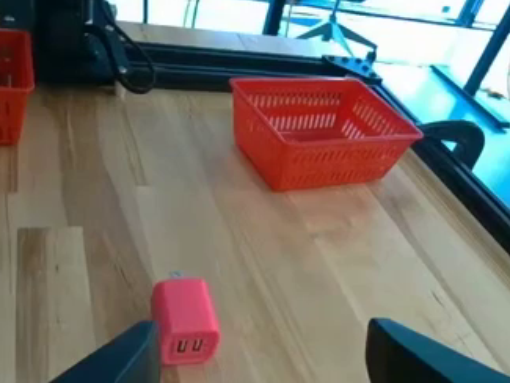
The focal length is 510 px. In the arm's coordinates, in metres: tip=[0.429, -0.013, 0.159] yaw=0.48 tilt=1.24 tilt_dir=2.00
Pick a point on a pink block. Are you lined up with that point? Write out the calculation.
Pink block: pixel (185, 322)
Spot straight below the gripper: below the picture
Error right in the picture: about -0.013 m
Error up in the picture: about 0.121 m
Picture right, in the arm's axes = (cos(yaw), sin(yaw)) = (cos(0.48), sin(0.48)) = (0.887, 0.462)
Picture up, in the arm's axes = (-sin(yaw), cos(yaw)) = (-0.462, 0.887)
Move = error right * picture right + error up * picture up = -0.013 * (0.887, 0.462) + 0.121 * (-0.462, 0.887) = (-0.067, 0.101) m
New position = tip + move = (0.429, -0.013) + (-0.067, 0.101) = (0.362, 0.088) m
Length of the move = sqrt((-0.067)^2 + 0.101^2) = 0.121 m
Lined up (within 0.02 m)? 0.121 >= 0.02, so no
